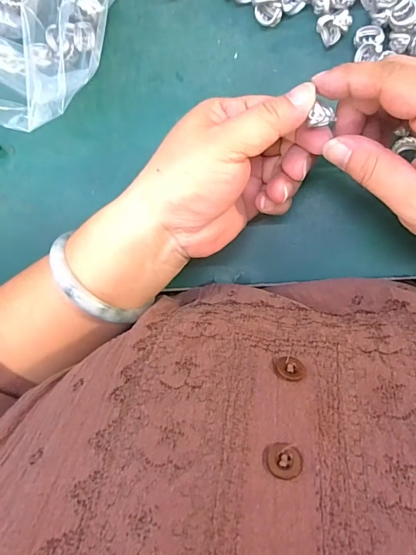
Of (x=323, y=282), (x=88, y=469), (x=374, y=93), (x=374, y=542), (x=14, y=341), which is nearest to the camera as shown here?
(x=374, y=542)

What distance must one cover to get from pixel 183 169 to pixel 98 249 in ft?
0.209

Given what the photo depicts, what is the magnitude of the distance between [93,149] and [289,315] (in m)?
0.187

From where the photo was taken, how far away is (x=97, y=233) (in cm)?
22.4

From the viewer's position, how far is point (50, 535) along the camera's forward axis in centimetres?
14.4

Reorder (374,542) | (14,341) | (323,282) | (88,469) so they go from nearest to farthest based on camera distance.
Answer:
(374,542)
(88,469)
(14,341)
(323,282)

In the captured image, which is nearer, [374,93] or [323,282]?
[374,93]

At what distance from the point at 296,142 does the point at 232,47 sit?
0.100m

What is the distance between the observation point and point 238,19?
0.885 ft

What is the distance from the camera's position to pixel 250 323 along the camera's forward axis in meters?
0.208

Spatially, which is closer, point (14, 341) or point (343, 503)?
point (343, 503)

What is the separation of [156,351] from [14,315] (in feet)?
0.318

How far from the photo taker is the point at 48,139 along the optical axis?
0.305 meters

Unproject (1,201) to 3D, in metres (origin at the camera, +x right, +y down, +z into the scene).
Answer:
(-0.155, -0.058, 0.319)

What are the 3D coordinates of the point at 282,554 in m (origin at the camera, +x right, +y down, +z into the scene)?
(0.025, 0.090, 0.138)

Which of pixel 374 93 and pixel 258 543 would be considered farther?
pixel 374 93

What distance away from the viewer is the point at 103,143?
0.297 m

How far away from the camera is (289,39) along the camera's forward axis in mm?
263

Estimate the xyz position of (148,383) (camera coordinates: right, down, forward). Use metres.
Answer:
(-0.025, 0.044, 0.179)

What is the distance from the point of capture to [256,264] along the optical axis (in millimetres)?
284

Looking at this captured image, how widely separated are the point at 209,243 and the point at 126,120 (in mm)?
126

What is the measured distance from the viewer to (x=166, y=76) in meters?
0.283

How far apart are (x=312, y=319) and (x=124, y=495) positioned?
11.8 cm
